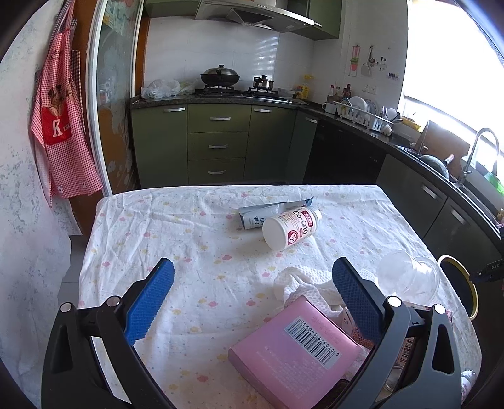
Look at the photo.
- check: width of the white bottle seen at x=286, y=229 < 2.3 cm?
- no
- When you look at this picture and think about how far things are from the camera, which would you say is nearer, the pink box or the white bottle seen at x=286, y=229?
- That's the pink box.
